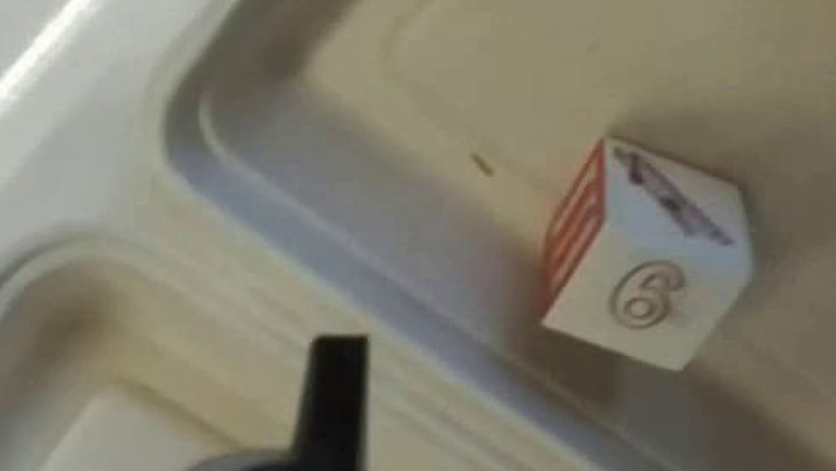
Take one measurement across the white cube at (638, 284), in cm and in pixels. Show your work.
Real span ≈ 4.0 cm
Opposite edges: (614, 350), (684, 164)
Span in the image = sqrt((684 - 614)^2 + (350 - 164)^2) = 199 px
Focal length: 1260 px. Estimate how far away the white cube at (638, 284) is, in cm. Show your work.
Depth = focal length * real span / span in the image = 1260 * 4.0 / 199 = 25.3 cm
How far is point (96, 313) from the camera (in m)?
0.273
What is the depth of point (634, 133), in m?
0.255
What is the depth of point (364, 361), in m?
0.153
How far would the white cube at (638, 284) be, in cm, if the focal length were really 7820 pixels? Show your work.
Depth = focal length * real span / span in the image = 7820 * 4.0 / 199 = 157.2 cm
